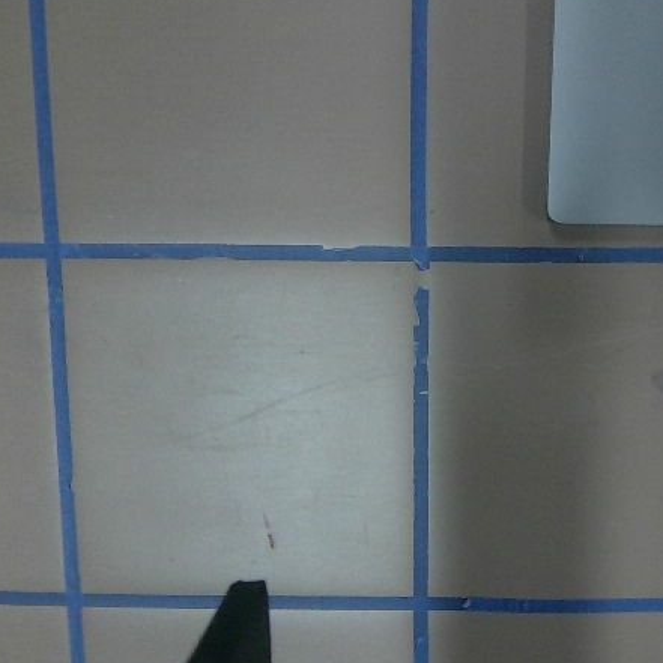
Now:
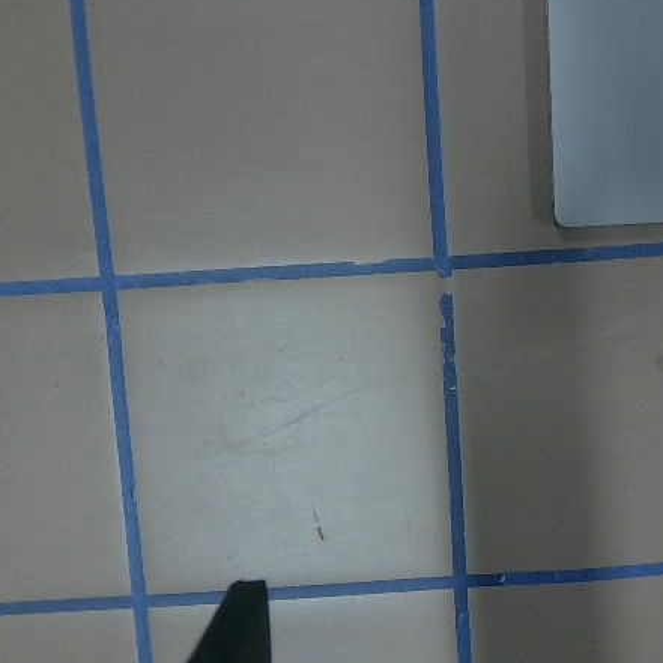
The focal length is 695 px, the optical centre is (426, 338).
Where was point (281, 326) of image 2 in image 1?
[240, 312]
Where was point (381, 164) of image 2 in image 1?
[360, 140]
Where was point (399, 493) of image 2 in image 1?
[358, 503]
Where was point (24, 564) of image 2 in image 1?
out of view
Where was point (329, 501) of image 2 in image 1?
[282, 506]
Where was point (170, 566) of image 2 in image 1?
[106, 563]
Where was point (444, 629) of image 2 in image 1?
[399, 652]
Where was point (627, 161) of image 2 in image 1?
[635, 154]
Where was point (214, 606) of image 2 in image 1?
[151, 610]
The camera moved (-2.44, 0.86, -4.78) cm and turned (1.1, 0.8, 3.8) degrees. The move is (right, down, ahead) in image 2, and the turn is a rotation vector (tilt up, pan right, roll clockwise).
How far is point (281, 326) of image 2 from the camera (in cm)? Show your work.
Match in image 1: (240, 312)
Lens distortion: small
Without the rotation = (240, 312) rotated by (-1.1, -0.8, -3.8) degrees = (229, 338)
Parallax in x = 229 - 281 = -52 px
Pixels from centre = 229 - 426 = -197 px
Depth = (focal length × move right - pixels from centre × move ahead) / parallax = (695 × (-2.44) - (-197) × (-4.78)) / (-52) = (-1695.8 - 941.66) / (-52) = -2637.46 / (-52) = 50.7 cm
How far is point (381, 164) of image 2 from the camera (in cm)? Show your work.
Match in image 1: (360, 140)
Lens distortion: small
Without the rotation = (360, 140) rotated by (-1.1, -0.8, -3.8) degrees = (338, 159)
Parallax in x = 338 - 381 = -43 px
Pixels from centre = 338 - 426 = -88 px
Depth = (focal length × move right - pixels from centre × move ahead) / parallax = (695 × (-2.44) - (-88) × (-4.78)) / (-43) = (-1695.8 - 420.64) / (-43) = -2116.44 / (-43) = 49.2 cm
